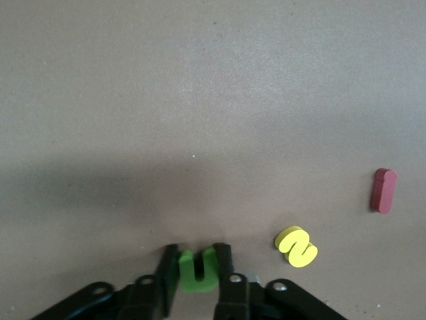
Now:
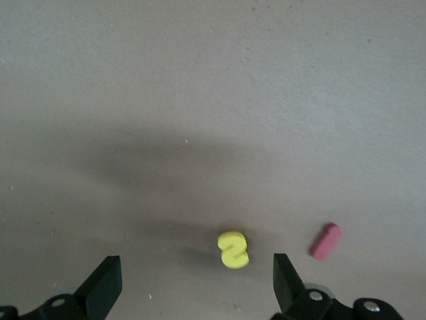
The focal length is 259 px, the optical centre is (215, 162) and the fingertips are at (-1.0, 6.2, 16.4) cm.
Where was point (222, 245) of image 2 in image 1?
[284, 247]
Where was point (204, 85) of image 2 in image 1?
[184, 86]
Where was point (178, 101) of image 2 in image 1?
[164, 116]
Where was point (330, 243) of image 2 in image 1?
[389, 190]
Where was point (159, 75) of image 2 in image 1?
[129, 95]
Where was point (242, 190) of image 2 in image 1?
[277, 179]
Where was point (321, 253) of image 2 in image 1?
[384, 204]
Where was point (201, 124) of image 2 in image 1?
[202, 130]
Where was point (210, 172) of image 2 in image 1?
[234, 177]
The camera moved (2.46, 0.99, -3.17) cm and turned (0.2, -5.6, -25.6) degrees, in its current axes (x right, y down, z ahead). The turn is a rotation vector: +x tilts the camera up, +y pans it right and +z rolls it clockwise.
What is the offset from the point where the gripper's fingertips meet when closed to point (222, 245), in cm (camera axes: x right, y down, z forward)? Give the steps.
Same point in image 1: (284, 247)
Lens distortion: small
Without the rotation = (284, 247) rotated by (-0.2, 5.6, 25.6) degrees = (266, 278)
Shift in x = 266 − 222 = 44 px
Pixels from centre = 266 − 215 = 51 px
Depth = (focal length × move right − pixels from centre × move ahead) ÷ shift = (259 × 2.46 − 51 × (-3.17)) ÷ 44 = (637.14 − (-161.67)) ÷ 44 = 798.81 ÷ 44 = 18.2 cm
Right of the camera = (x − centre x) × depth ÷ focal length = (222 − 215) × 18.2 ÷ 259 = 0.5 cm
Down from the camera = (y − centre y) × depth ÷ focal length = (245 − 162) × 18.2 ÷ 259 = 5.8 cm
From the fingertips = (right, down, depth) − fingertips = (0.5, 5.8, 18.2) − (-1.0, 6.2, 16.4) = (1.5, -0.4, 1.8) cm
Between the fingers? no
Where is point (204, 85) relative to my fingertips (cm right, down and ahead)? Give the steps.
Same point in image 1: (184, 86)
Lens distortion: small
Without the rotation = (184, 86) rotated by (-0.2, 5.6, 25.6) degrees = (244, 87)
Shift in x = 244 − 204 = 40 px
Pixels from centre = 244 − 215 = 29 px
Depth = (focal length × move right − pixels from centre × move ahead) ÷ shift = (259 × 2.46 − 29 × (-3.17)) ÷ 40 = (637.14 − (-91.93)) ÷ 40 = 729.07 ÷ 40 = 18.2 cm
Right of the camera = (x − centre x) × depth ÷ focal length = (204 − 215) × 18.2 ÷ 259 = -0.8 cm
Down from the camera = (y − centre y) × depth ÷ focal length = (85 − 162) × 18.2 ÷ 259 = -5.4 cm
From the fingertips = (right, down, depth) − fingertips = (-0.8, -5.4, 18.2) − (-1.0, 6.2, 16.4) = (0.2, -11.6, 1.8) cm
Between the fingers? no
